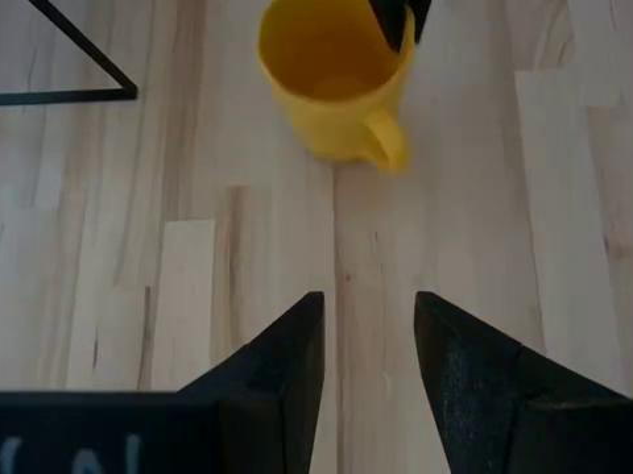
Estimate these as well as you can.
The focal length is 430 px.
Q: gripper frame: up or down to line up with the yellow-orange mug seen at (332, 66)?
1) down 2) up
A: 2)
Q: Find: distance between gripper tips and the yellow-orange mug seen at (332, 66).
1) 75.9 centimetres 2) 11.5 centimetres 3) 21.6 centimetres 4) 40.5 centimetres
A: 3)
